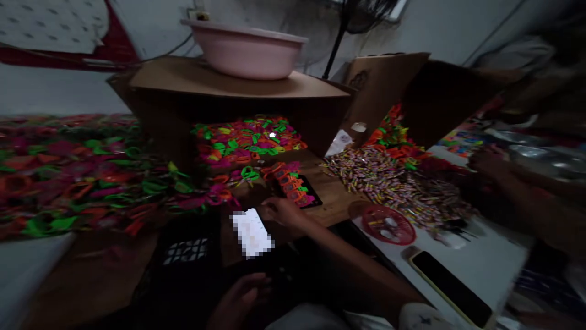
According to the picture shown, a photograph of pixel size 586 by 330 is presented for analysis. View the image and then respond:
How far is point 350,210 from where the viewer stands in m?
0.48

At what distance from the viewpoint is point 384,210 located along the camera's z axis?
494 mm

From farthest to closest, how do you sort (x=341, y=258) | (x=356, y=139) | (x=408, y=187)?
1. (x=356, y=139)
2. (x=408, y=187)
3. (x=341, y=258)

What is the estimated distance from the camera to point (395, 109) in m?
0.93

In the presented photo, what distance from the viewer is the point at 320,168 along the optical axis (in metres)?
0.64

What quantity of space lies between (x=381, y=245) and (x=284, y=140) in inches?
25.71

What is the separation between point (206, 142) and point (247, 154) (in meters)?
0.17

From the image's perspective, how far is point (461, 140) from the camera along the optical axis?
3.958 ft

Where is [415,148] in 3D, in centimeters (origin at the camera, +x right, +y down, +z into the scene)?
(66.4, -11.5, 75.0)

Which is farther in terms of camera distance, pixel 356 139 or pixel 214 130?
pixel 356 139

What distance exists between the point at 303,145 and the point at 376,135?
1.226 ft

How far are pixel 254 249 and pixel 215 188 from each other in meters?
0.26

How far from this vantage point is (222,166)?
22.49 inches

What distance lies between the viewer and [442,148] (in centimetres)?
103.9

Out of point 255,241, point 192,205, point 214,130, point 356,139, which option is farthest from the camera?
point 356,139

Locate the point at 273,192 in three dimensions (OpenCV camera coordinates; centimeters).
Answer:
(-5.0, 12.4, 49.7)

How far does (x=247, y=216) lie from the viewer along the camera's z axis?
39.8 cm

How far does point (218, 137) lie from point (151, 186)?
347 millimetres

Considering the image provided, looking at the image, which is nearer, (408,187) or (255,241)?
(255,241)

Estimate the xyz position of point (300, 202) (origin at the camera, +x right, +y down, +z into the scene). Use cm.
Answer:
(3.2, 13.1, 38.3)

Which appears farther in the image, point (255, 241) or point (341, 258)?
point (255, 241)

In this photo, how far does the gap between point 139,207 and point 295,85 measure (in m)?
0.64

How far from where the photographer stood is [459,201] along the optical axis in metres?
0.57
